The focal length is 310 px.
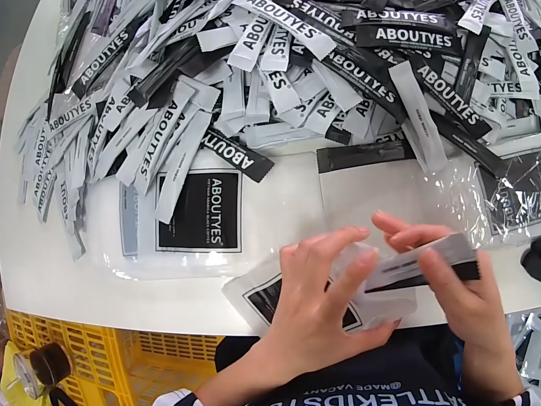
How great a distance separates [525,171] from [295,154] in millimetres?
260

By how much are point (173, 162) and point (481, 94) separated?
1.113 feet

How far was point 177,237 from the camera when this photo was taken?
33.1cm

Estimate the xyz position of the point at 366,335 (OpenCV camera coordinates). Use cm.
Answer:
(7.7, 11.2, 23.7)

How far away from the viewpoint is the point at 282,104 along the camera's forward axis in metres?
0.286

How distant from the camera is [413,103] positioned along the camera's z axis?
0.899 ft

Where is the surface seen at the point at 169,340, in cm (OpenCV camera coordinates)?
(-42.8, 51.9, 111.1)

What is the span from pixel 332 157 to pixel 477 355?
0.241 metres

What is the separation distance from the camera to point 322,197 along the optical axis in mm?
337

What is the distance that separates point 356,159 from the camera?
0.305 m

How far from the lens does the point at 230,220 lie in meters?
0.323

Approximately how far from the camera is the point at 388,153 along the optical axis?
0.306 metres

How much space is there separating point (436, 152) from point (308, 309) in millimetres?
207

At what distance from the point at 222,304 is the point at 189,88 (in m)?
0.236

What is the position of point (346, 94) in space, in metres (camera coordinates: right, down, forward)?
(0.069, -0.106, 0.284)

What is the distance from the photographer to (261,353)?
10.21 inches

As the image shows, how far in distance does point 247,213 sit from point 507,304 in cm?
35.1

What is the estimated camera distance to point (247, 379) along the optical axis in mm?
264
